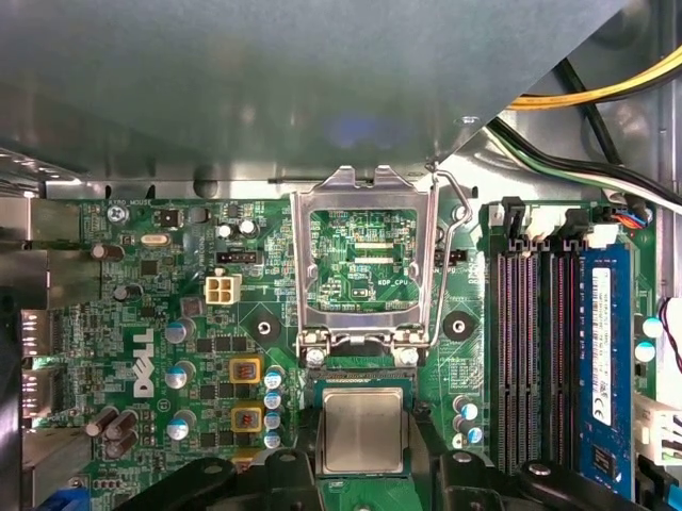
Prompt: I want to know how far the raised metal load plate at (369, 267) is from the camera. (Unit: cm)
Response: That's 16cm.

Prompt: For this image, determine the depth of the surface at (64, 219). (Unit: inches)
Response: It's about 6in away.

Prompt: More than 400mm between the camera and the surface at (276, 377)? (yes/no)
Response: no

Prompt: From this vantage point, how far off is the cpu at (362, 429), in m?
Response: It's 0.15m away.

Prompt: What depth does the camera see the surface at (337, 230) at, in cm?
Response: Around 16cm.

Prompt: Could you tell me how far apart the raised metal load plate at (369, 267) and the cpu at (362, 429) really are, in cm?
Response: About 6cm.

